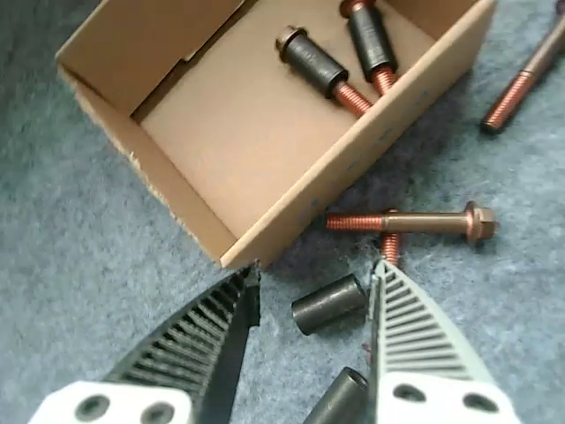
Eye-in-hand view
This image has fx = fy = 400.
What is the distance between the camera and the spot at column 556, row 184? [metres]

0.181 metres.

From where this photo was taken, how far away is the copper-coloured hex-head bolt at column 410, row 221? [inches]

7.3 inches.

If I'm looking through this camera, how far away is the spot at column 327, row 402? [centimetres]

18.4 centimetres.

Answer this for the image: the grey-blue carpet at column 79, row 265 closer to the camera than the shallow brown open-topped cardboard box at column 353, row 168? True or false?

False.

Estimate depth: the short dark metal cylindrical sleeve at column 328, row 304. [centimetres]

18.8 centimetres.

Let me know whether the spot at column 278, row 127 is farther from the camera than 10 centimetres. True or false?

True.

